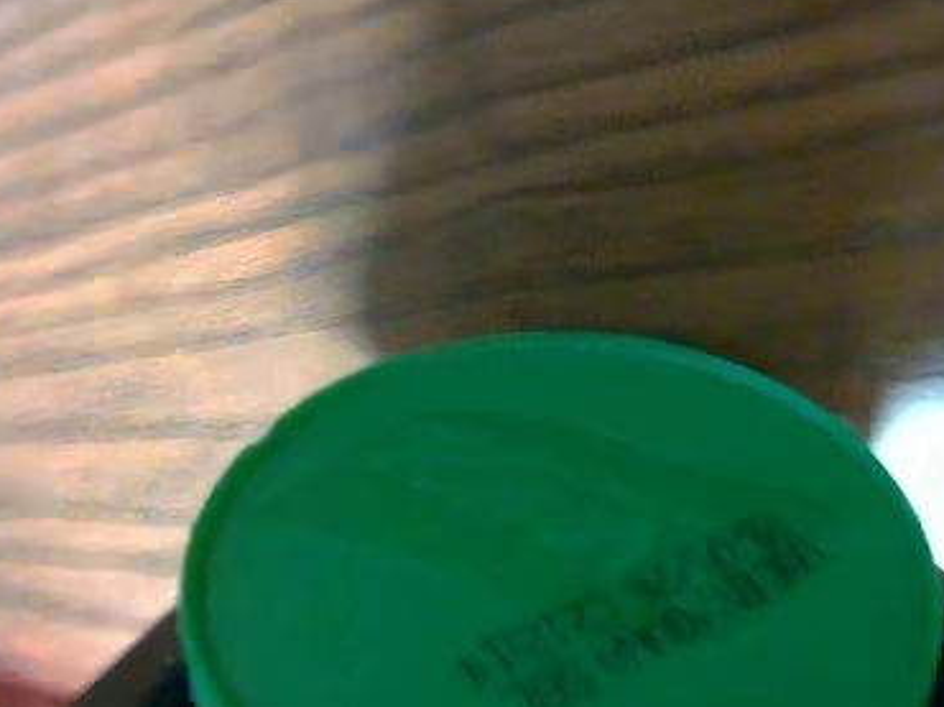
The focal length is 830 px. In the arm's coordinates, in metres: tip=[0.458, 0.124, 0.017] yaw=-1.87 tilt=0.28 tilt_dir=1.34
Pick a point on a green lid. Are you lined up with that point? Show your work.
Green lid: at (562, 570)
Where the gripper would land: (586, 491)
Offset right in the picture ≈ 0.008 m (as if seen from straight overhead; perspective puts the point's pixel left of the landing spot)
Offset up in the picture ≈ 0.025 m (as if seen from straight overhead; perspective puts the point's pixel below the landing spot)
Picture right, in the arm's axes = (cos(yaw), sin(yaw)) = (cos(-1.87), sin(-1.87)) = (-0.295, -0.956)
Picture up, in the arm's axes = (-sin(yaw), cos(yaw)) = (0.956, -0.295)
Move = offset right · picture right + offset up · picture up = 0.008 · (-0.295, -0.956) + 0.025 · (0.956, -0.295) = (0.022, -0.015) m
Goal = tip + move = (0.458, 0.124) + (0.022, -0.015) = (0.480, 0.109) m
Length of the move = √(0.022² + (-0.015)²) = 0.027 m
Lined up (within 0.02 m)? 0.027 ≥ 0.02, so no
